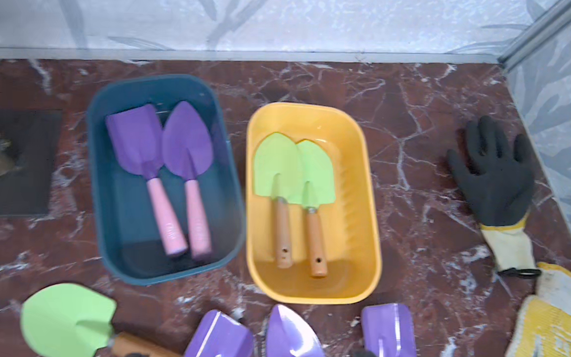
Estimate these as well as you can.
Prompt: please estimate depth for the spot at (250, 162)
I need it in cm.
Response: 42.5

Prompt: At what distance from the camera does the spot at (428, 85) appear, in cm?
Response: 64.2

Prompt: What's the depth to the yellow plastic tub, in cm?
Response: 48.9

